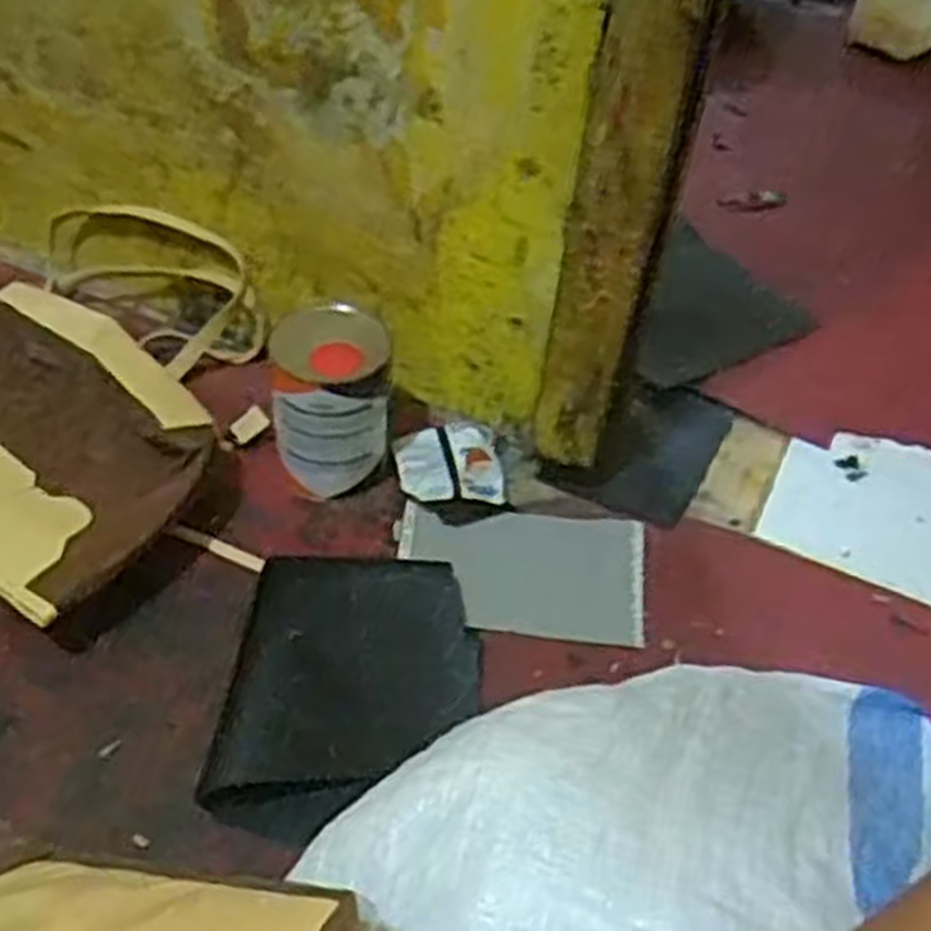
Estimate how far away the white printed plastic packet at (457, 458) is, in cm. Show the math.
Edges: (395, 465), (503, 466)
Real size ≈ 9.3 cm
Size in the image = √((503 − 395)² + (466 − 465)²) = 108 px
Focal length ≈ 1110 px
Depth = focal length × real size / size in the image = 1110 × 9.3 / 108 = 95.6 cm
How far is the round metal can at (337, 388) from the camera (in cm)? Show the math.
Edges: (330, 301), (330, 499)
Real size ≈ 16.3 cm
Size in the image = 499 − 301 = 198 px
Depth = focal length × real size / size in the image = 1110 × 16.3 / 198 = 91.4 cm
